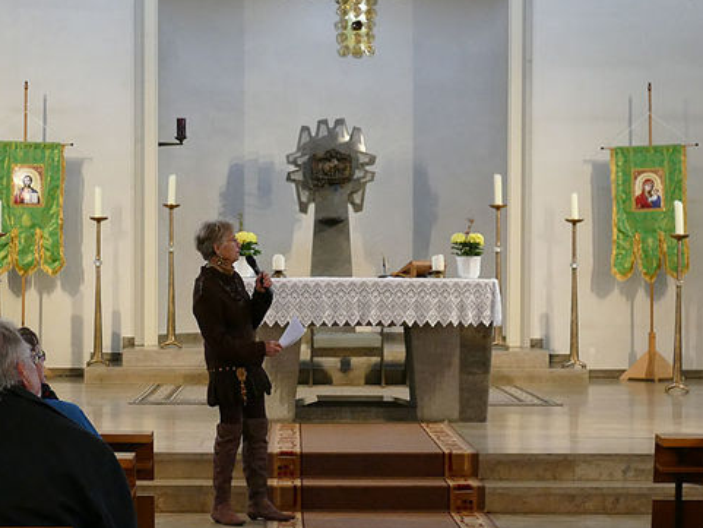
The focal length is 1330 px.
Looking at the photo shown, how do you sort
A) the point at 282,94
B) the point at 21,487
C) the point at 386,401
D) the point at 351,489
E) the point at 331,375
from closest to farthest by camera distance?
the point at 21,487 < the point at 351,489 < the point at 386,401 < the point at 331,375 < the point at 282,94

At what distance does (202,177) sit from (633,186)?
13.7 feet

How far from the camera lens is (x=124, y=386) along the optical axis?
35.8ft

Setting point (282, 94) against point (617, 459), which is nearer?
point (617, 459)

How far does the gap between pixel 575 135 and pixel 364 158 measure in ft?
6.86

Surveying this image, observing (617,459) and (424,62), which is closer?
(617,459)

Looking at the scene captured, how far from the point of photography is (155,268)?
1223 cm

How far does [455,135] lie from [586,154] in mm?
1664

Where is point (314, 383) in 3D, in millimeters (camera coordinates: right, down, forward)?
(-303, 990, 10971)

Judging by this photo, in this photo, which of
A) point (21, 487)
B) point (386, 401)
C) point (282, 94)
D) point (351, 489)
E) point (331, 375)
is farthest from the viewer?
point (282, 94)

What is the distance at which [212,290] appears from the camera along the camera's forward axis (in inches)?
238

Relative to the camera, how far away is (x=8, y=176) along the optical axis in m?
11.8

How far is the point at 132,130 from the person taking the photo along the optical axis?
479 inches

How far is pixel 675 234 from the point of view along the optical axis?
36.5 ft

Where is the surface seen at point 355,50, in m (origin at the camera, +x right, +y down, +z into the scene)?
(0.03, -1.64, 10.35)

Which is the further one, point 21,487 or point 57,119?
point 57,119

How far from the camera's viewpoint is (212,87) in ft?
44.2

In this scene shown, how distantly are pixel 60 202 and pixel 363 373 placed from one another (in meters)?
3.18

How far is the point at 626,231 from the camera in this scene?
12.2 metres

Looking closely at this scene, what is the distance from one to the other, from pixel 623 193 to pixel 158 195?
4.30 m

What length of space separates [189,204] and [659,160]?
449 centimetres

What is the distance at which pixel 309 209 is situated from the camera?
11.8 m

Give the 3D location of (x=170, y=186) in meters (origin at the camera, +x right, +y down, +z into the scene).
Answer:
(-1.55, -0.66, 11.35)
